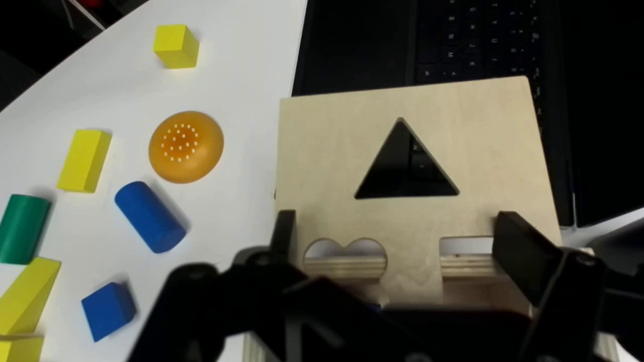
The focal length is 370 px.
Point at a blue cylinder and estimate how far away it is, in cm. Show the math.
Position in the image: (150, 215)
Edges: (123, 186), (174, 246)
Span in the image = √((174 - 123)² + (246 - 186)²) = 79 px
Real span ≈ 6.6 cm
Depth = focal length · real span / span in the image = 370 · 6.6 / 79 = 30.9 cm
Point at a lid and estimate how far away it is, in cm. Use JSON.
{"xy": [330, 165], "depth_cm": 17.8}
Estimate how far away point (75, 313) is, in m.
0.315
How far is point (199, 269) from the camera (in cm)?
10.8
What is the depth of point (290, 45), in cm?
36.4
